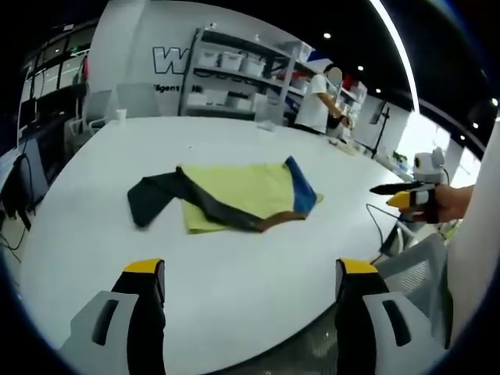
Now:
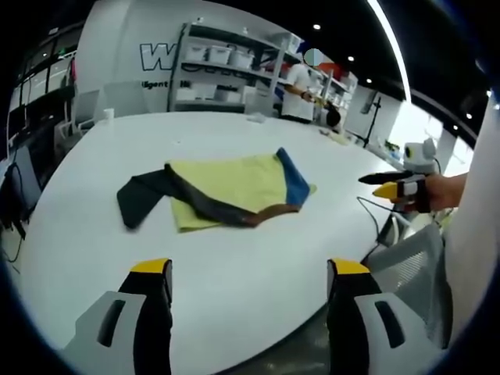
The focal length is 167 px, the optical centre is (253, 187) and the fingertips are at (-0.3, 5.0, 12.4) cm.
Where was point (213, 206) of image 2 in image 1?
[223, 210]
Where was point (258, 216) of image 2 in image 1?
[265, 221]
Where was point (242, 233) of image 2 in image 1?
[250, 237]
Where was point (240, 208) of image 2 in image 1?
[248, 213]
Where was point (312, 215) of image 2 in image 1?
[319, 223]
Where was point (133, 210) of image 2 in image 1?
[143, 210]
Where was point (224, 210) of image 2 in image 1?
[233, 214]
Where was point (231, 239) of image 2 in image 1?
[239, 243]
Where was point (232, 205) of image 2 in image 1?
[241, 210]
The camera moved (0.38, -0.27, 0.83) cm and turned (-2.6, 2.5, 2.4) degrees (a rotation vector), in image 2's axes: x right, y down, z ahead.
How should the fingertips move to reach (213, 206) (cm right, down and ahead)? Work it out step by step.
In image 1: (223, 210)
Lens distortion: small
With the camera's turn undone = (223, 210) rotated by (2.6, -2.5, -2.4) degrees = (216, 204)
Disparity in x = 216 - 213 = 3 px, too small to triangulate
Depth by eye ~ 29.9 cm
Right of the camera ~ -7.3 cm
Down from the camera ~ 3.6 cm
From the fingertips = (right, down, depth) - fingertips = (-7.3, 3.6, 29.9) - (-0.3, 5.0, 12.4) = (-7.0, -1.4, 17.5) cm
Between the fingers? no
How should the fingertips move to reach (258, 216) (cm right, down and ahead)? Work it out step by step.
In image 1: (265, 221)
Lens distortion: small
With the camera's turn undone = (265, 221) rotated by (2.6, -2.5, -2.4) degrees = (259, 213)
Disparity in y = 213 - 216 = -3 px, too small to triangulate
Depth by eye ~ 31.0 cm
Right of the camera = (x - centre x) * depth / focal length = (258 - 253) * 31.0 / 167 = 0.9 cm
Down from the camera = (y - centre y) * depth / focal length = (216 - 187) * 31.0 / 167 = 5.4 cm
From the fingertips = (right, down, depth) - fingertips = (0.9, 5.4, 31.0) - (-0.3, 5.0, 12.4) = (1.2, 0.4, 18.6) cm
Between the fingers? no
